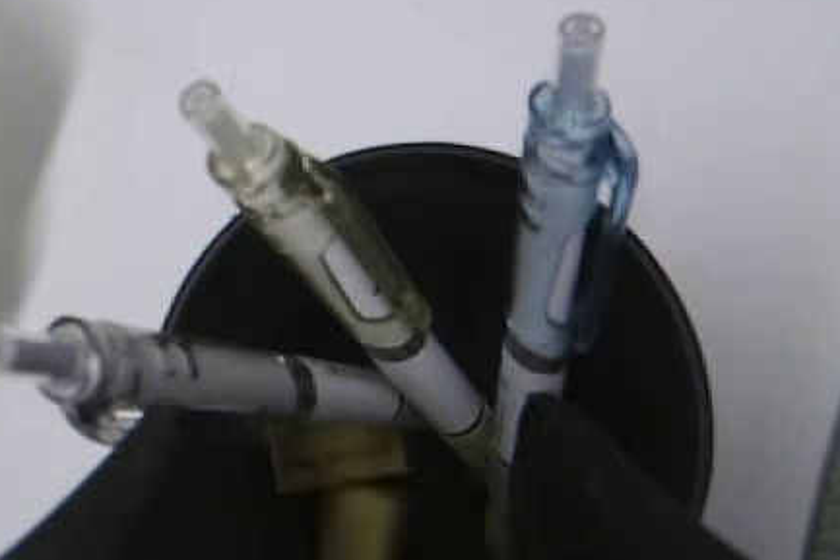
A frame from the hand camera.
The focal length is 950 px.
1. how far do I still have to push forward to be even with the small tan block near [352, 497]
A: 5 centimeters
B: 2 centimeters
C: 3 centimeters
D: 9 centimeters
A: 5 centimeters
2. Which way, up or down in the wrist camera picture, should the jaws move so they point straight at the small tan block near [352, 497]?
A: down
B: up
A: down
